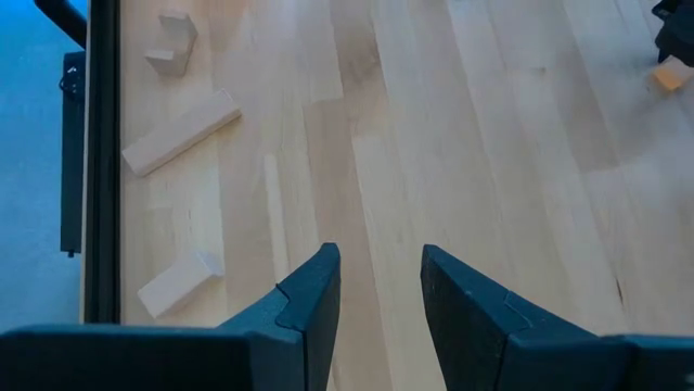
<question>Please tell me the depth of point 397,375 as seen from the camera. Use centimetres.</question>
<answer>32</answer>
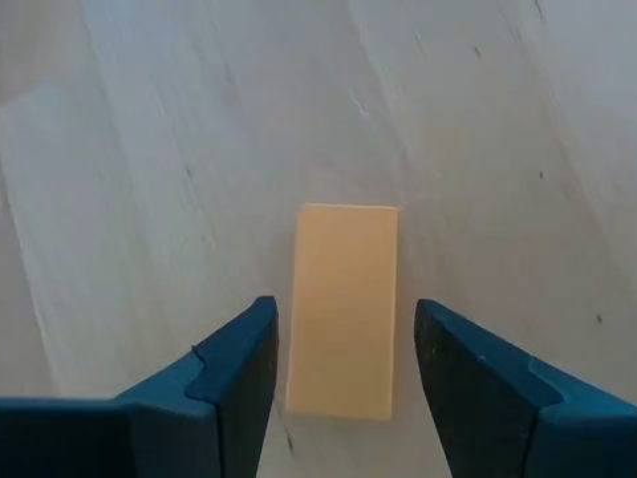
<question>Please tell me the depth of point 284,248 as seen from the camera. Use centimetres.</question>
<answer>15</answer>
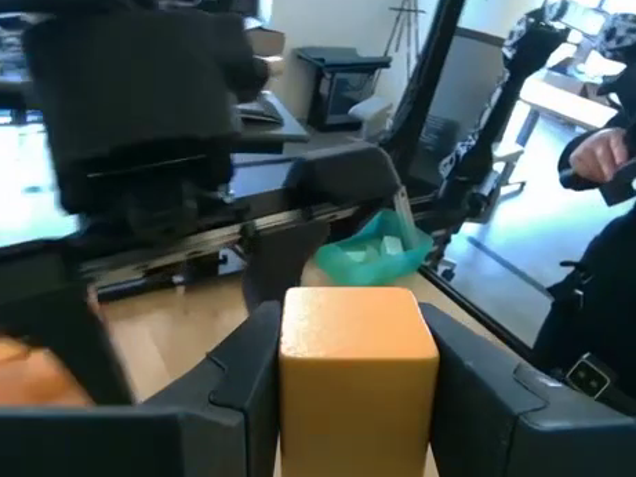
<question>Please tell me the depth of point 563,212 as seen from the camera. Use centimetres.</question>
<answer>334</answer>
